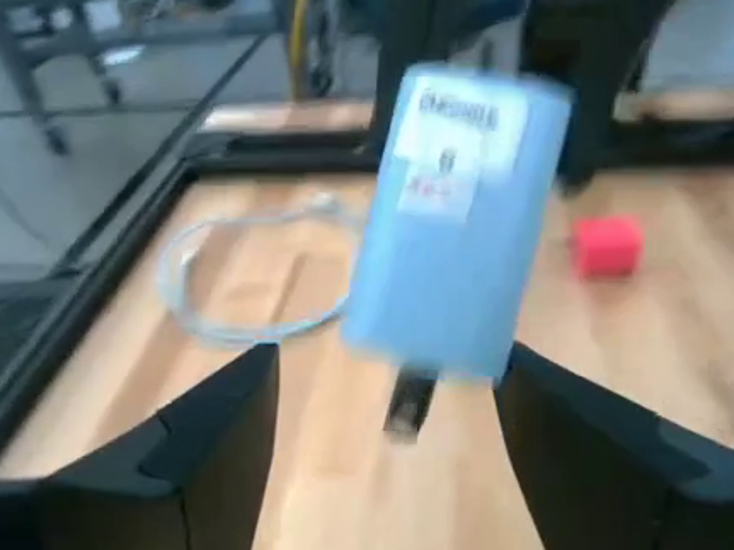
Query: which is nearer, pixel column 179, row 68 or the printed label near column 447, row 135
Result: printed label near column 447, row 135
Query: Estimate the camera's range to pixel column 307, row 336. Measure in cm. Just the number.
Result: 38.9
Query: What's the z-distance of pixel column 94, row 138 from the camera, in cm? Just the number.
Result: 265.5
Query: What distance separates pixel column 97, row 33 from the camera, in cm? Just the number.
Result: 269.7
